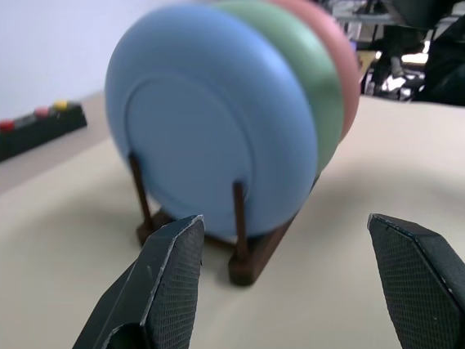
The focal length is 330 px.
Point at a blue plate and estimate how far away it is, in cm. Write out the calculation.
Pixel: (212, 130)
Opposite edges: (139, 20), (286, 220)
Span in pixels = √((286 − 139)² + (220 − 20)²) = 248 px
True span ≈ 16.9 cm
Distance = focal length × true span / span in pixels = 330 × 16.9 / 248 = 22.5 cm
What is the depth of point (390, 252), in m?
0.090
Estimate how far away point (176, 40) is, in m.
0.193
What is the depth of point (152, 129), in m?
0.236
